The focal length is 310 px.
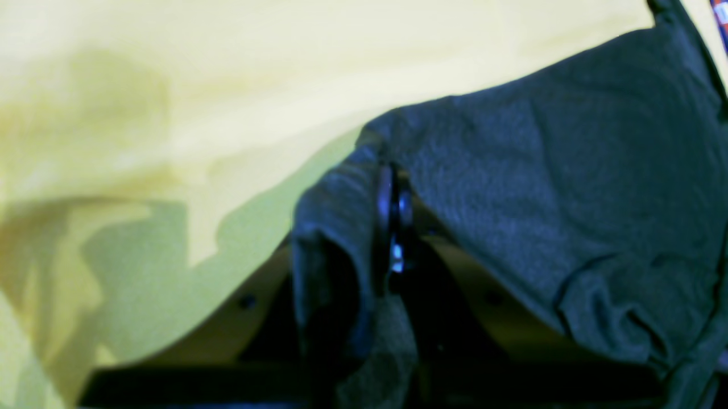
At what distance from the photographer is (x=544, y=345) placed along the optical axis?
56 millimetres

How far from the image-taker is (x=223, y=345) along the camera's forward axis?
2.15 inches

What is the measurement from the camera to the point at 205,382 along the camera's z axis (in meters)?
0.041

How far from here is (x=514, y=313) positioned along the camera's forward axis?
0.207 feet

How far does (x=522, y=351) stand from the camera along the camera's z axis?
5.4 centimetres
